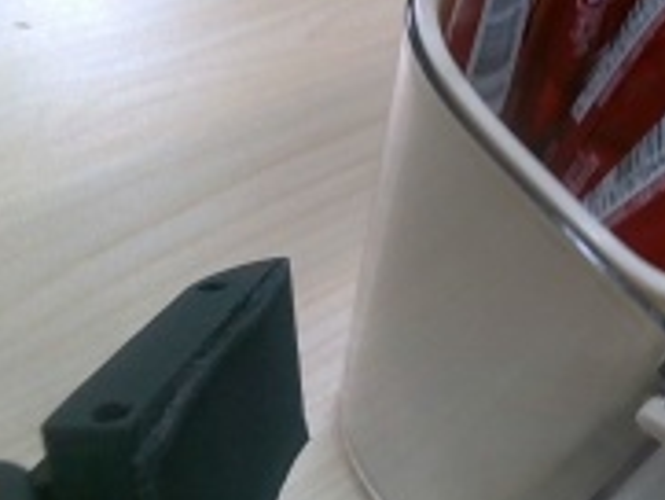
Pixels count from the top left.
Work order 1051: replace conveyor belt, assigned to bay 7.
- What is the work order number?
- The work order number is 1051.
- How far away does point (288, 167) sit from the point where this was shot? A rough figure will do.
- 28 centimeters from the camera.
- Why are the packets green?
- They're red, not green.
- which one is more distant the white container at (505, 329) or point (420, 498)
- Point (420, 498) is further away.
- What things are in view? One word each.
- Container, packets, gripper, table
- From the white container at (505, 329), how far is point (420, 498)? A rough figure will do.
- Approximately 8 centimeters.
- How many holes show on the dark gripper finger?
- Two holes.
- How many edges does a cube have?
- Twelve edges.
